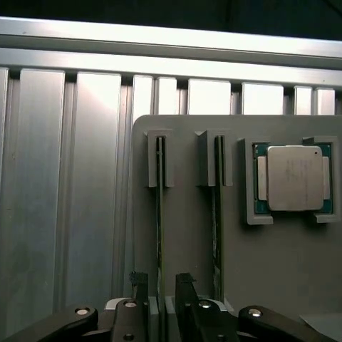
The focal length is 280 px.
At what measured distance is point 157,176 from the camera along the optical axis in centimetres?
17.0

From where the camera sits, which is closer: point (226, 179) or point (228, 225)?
point (226, 179)

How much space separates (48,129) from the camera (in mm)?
192

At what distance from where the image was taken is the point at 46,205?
0.620 ft

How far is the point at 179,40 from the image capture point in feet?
0.677

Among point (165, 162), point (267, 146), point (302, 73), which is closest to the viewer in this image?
point (165, 162)

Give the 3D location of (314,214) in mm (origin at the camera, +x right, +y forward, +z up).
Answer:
(96, 195, -29)

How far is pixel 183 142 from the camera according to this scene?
195 mm

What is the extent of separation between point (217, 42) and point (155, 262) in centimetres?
16.3

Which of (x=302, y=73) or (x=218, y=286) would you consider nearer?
(x=218, y=286)

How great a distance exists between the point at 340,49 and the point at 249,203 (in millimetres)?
142

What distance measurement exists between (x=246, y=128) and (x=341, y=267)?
119mm

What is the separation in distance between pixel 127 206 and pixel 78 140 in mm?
58

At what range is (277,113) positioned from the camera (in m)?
0.212

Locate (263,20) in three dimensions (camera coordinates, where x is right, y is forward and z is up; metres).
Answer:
(0.370, 1.159, 0.604)

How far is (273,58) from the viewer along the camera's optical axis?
0.216 m

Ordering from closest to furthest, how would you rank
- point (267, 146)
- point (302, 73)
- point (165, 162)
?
point (165, 162) → point (267, 146) → point (302, 73)

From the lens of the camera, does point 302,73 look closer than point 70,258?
No

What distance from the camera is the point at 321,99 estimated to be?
0.218 m

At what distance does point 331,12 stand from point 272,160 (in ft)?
4.442

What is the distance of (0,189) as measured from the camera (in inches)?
7.31

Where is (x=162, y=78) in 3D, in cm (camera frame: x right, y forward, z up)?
(-0.7, 20.4, 6.7)

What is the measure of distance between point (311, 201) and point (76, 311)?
0.521 ft
